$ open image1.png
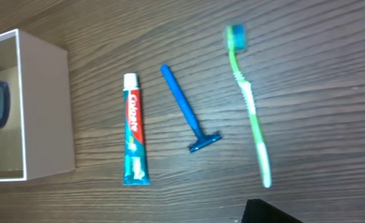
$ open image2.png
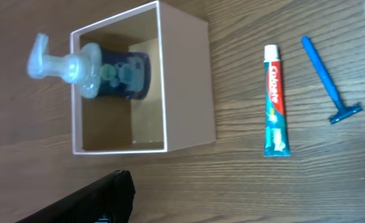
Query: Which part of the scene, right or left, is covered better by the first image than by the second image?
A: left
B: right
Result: B
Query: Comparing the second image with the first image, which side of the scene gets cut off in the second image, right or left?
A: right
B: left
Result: A
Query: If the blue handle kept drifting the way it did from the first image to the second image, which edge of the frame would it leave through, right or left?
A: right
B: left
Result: A
